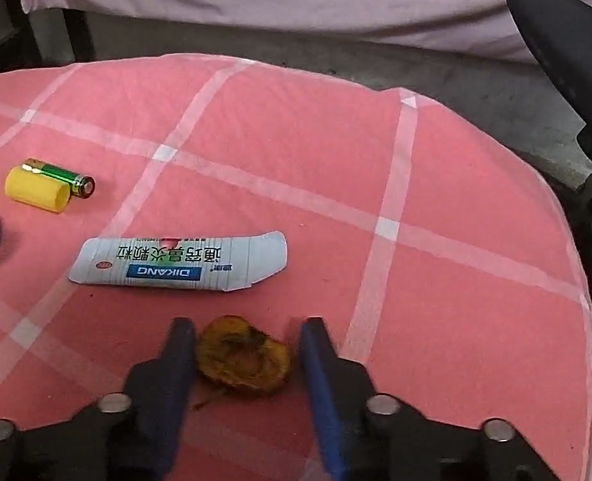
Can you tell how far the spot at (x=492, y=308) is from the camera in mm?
137 mm
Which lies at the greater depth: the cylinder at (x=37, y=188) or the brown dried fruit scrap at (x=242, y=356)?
the cylinder
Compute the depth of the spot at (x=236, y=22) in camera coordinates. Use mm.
840 mm
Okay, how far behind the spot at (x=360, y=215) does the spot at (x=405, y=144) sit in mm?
28 mm
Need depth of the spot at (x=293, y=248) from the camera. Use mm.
147 mm
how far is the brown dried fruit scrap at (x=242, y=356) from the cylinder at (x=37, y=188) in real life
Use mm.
113 mm
